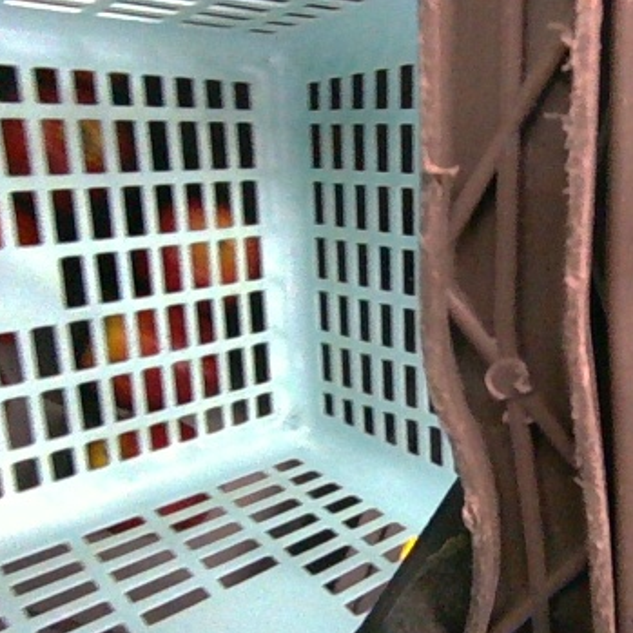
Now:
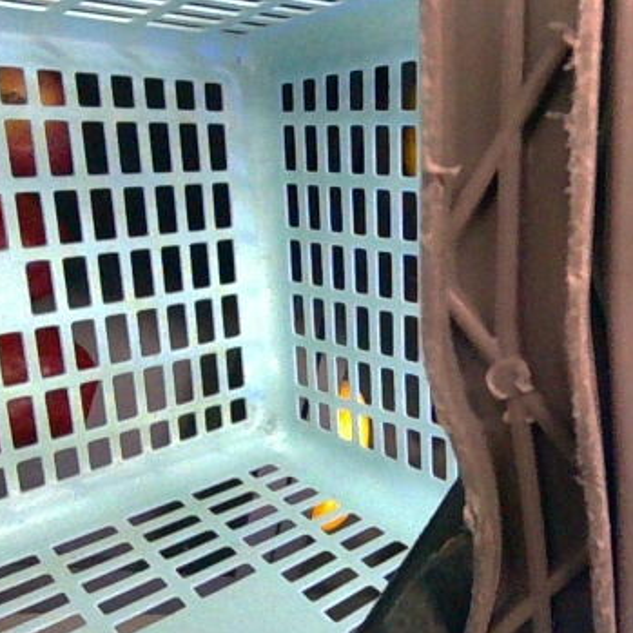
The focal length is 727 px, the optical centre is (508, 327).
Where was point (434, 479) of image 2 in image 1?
hidden
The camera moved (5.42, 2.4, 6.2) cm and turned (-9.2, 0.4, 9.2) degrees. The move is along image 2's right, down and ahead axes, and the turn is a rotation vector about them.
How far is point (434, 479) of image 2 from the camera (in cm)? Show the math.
Same point in image 1: hidden, so can't triangulate
Depth by eye ≈ 33.1 cm
